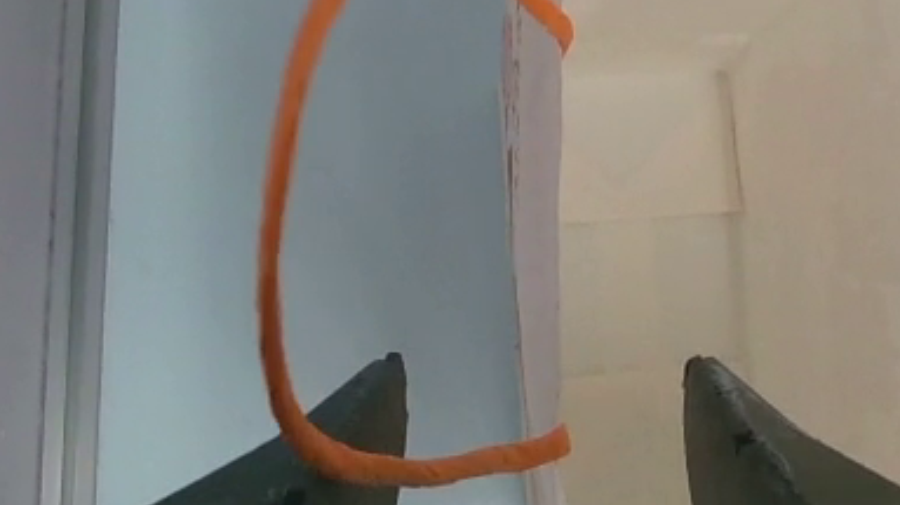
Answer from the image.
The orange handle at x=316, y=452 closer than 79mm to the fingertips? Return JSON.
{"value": true}
